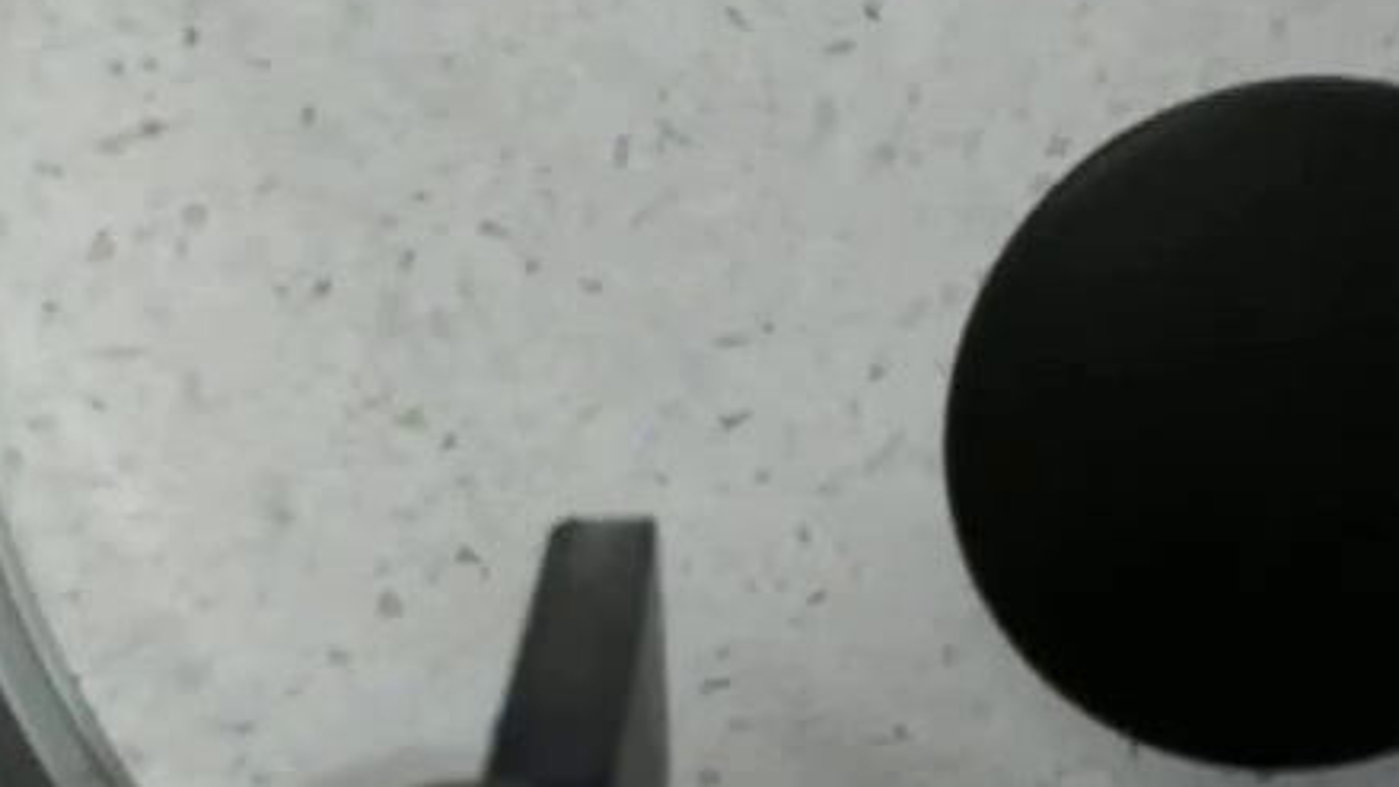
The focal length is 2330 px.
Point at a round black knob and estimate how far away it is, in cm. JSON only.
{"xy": [1308, 422], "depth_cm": 18.5}
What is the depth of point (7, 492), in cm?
25.1
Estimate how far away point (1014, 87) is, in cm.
24.5
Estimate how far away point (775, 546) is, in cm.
25.7
